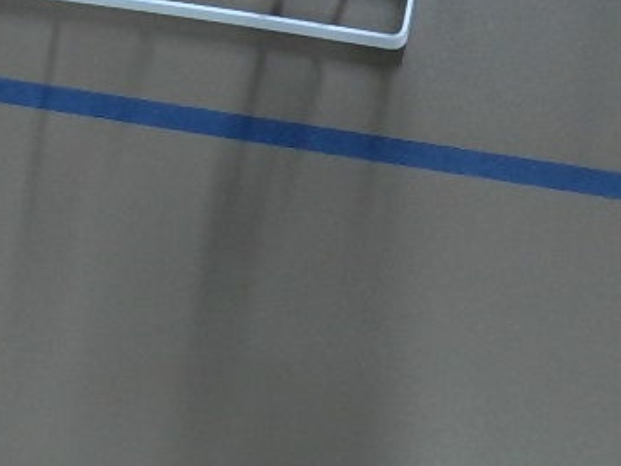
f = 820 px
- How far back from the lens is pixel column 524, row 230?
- 30.6 cm.
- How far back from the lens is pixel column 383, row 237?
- 31.3 cm.
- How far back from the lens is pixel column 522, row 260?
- 30.6 cm.
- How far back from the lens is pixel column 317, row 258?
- 31.6 cm.
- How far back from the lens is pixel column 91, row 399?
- 32.7 cm.
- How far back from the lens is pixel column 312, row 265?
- 31.6 cm.
